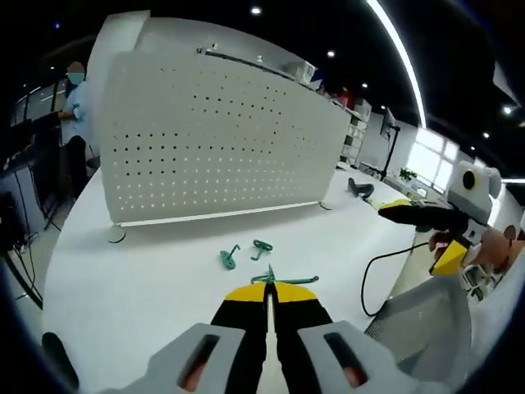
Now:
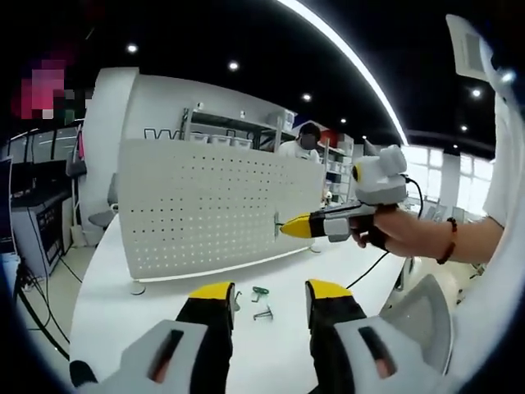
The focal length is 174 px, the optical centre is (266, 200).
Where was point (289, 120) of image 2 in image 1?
[309, 72]
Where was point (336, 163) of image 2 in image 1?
[350, 125]
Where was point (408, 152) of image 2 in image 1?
[424, 135]
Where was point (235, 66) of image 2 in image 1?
[258, 11]
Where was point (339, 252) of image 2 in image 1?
[350, 212]
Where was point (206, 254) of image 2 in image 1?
[201, 193]
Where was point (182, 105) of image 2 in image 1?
[195, 46]
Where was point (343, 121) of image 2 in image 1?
[364, 85]
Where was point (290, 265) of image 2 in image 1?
[298, 218]
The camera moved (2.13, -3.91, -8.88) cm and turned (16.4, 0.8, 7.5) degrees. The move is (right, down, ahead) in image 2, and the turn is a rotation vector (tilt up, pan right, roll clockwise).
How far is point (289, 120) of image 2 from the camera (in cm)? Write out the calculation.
Match in image 1: (309, 72)
Lens distortion: too large to triangulate
Estimated depth ≈ 301.7 cm
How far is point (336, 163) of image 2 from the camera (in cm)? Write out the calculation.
Match in image 1: (350, 125)
Lens distortion: too large to triangulate
Estimated depth ≈ 420.2 cm
